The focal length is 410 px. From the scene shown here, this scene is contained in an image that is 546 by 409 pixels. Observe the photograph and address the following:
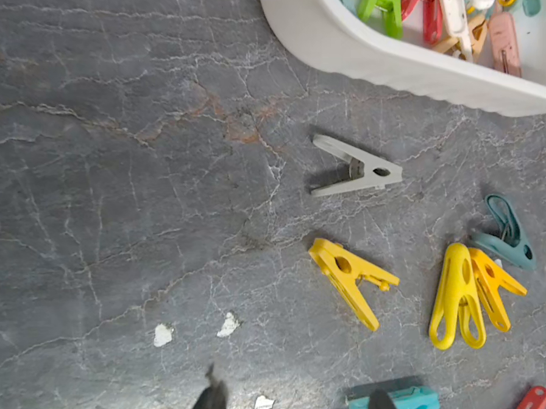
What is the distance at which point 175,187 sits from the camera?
0.607 ft

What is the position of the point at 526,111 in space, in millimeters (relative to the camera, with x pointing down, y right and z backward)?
(-53, 154, -238)

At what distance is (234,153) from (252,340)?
0.08 metres

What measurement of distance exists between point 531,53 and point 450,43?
9.5 centimetres

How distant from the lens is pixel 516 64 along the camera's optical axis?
260 millimetres

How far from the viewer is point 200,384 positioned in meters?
0.19

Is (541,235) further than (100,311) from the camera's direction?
Yes

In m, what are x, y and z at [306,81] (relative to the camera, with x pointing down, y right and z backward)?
(-0.062, 0.018, -0.214)

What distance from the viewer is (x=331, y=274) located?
20.8 centimetres

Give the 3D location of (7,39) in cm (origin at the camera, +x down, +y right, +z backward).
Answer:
(-6.1, -10.3, -15.9)

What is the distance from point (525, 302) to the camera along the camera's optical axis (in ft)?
0.93

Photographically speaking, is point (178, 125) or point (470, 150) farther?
point (470, 150)

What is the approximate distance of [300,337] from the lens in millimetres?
210

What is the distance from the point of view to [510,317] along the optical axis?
27.6 cm

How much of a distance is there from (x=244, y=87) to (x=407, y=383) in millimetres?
180

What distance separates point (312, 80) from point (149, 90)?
0.09 meters

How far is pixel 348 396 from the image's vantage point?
22.2 cm

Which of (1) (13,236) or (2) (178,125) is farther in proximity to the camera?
(2) (178,125)

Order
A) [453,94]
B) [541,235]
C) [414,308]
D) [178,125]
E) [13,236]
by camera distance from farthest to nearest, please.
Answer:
1. [541,235]
2. [414,308]
3. [453,94]
4. [178,125]
5. [13,236]

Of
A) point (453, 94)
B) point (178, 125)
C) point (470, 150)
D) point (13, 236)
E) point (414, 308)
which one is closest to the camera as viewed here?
point (13, 236)

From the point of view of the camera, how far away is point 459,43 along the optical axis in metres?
0.24

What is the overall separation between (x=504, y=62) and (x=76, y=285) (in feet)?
0.91

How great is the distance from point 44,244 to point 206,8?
12.1 centimetres
